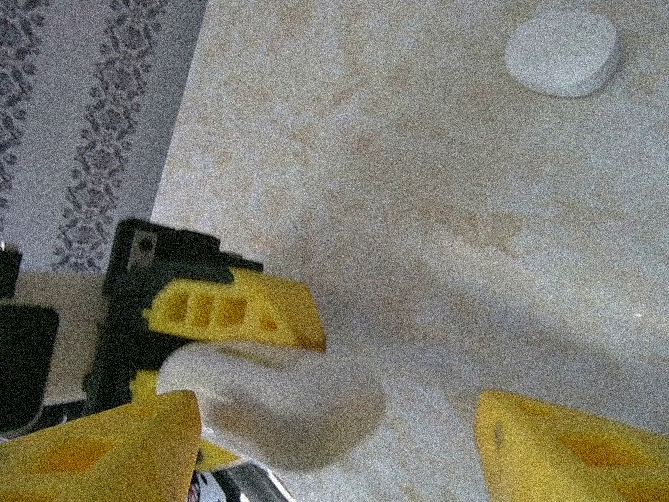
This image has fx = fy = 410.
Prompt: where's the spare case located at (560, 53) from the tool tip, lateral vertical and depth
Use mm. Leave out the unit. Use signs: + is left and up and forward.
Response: (-126, +75, +183)

